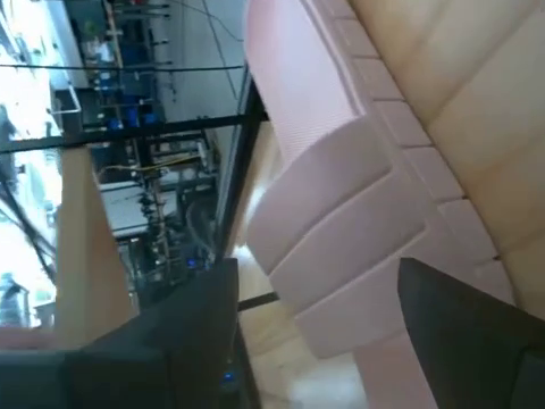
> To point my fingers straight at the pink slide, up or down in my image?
up
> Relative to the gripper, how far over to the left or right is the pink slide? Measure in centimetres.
1.6 to the right
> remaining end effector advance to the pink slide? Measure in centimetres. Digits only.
2.6
